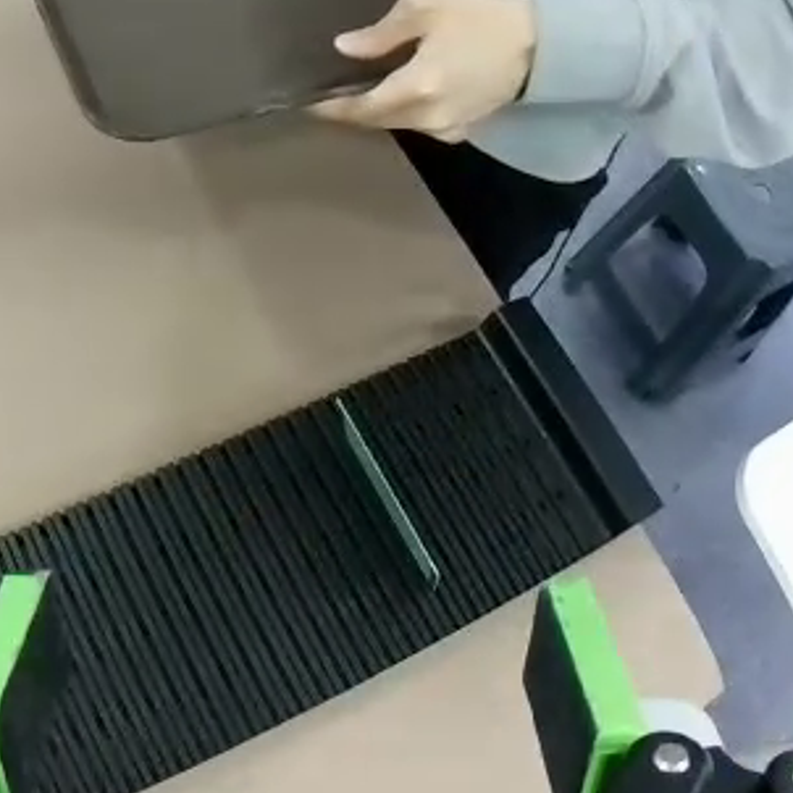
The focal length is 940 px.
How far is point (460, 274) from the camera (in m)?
0.71
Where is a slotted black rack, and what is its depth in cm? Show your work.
Pixel: (237, 584)
Endpoints: (217, 448), (325, 699)
Size in the image = sqrt((325 - 217)^2 + (699 - 448)^2) = 273 px
Real size: about 17.5 cm
Depth = focal length * real size / size in the image = 940 * 17.5 / 273 = 60.3 cm
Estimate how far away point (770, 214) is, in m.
1.42
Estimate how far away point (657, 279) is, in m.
1.80
